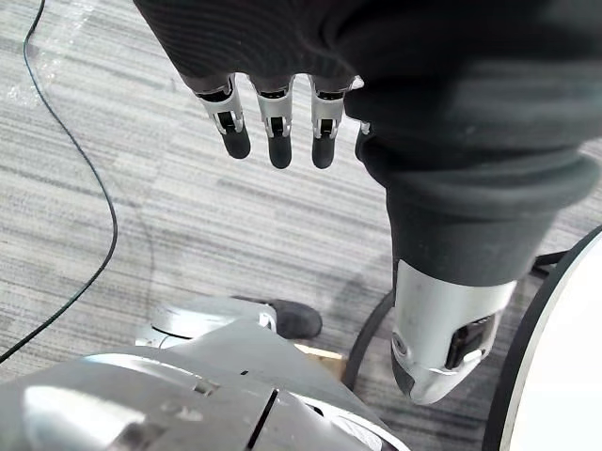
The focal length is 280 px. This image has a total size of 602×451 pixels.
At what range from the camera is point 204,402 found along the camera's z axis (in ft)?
0.352

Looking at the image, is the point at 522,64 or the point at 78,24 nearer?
the point at 522,64

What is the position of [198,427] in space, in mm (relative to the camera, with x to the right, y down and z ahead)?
(-37, 64, 95)

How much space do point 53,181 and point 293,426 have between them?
670 mm

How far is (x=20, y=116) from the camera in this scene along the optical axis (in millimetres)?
560

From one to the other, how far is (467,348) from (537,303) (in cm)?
22.9

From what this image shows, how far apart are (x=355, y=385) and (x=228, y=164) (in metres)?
0.503

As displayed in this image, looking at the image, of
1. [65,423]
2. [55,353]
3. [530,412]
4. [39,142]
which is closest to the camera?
[65,423]

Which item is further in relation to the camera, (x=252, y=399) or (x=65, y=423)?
(x=252, y=399)

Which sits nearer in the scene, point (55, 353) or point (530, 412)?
point (530, 412)

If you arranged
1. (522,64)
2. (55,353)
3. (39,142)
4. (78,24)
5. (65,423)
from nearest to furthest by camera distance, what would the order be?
(522,64) < (65,423) < (55,353) < (39,142) < (78,24)

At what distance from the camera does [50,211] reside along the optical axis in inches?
20.80

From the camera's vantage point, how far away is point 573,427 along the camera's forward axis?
20.9 cm

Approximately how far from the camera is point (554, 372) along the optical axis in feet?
0.712

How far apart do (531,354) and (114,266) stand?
609 mm

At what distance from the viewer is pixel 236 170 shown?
1.979 ft

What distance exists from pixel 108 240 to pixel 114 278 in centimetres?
7.4

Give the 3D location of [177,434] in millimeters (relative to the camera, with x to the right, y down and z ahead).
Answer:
(-42, 64, 91)

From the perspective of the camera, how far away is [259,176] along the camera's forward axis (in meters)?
0.608

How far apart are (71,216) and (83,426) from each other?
0.586 meters

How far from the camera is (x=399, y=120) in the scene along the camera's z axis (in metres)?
0.055

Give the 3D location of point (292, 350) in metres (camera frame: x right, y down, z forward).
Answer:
(-0.013, 0.093, 0.226)

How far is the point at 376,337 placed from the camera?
0.549m
